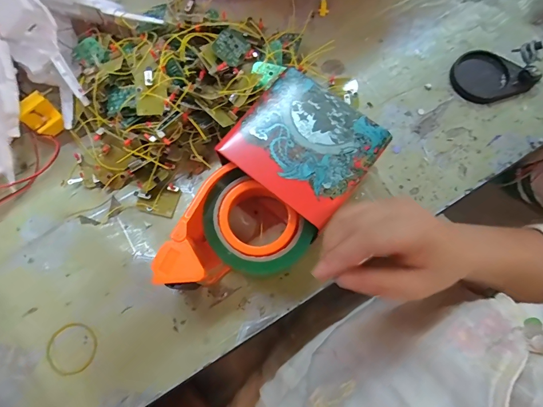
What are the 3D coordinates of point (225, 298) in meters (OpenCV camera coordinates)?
(-0.047, 0.098, 0.360)

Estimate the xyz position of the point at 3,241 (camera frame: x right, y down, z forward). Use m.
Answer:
(-0.289, 0.041, 0.379)

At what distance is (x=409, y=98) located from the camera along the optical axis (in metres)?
0.414

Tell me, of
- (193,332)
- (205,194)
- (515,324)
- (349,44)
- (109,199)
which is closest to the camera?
(515,324)

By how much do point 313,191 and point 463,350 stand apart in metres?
0.159

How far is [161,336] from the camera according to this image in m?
0.352

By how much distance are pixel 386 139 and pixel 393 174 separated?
0.099m

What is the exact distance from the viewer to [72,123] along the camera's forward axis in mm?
385

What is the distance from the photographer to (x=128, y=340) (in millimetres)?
351

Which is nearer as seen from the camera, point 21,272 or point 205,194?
point 205,194

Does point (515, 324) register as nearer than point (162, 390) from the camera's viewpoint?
Yes

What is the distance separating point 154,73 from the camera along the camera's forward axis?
0.347 metres

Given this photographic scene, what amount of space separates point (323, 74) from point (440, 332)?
0.310 meters

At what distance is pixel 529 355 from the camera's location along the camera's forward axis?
228 mm

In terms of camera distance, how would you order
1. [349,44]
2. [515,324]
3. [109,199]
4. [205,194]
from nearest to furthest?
[515,324], [205,194], [109,199], [349,44]

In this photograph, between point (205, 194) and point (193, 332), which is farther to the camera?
point (193, 332)

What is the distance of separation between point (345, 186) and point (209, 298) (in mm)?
181

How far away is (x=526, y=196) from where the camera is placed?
3.328 feet

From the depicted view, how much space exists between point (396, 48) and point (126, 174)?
1.168ft

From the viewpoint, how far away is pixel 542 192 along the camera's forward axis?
0.963 metres

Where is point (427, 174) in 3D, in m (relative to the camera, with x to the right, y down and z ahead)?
(0.174, -0.032, 0.390)

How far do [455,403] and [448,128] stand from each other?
0.960ft

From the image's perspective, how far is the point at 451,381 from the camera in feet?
0.774
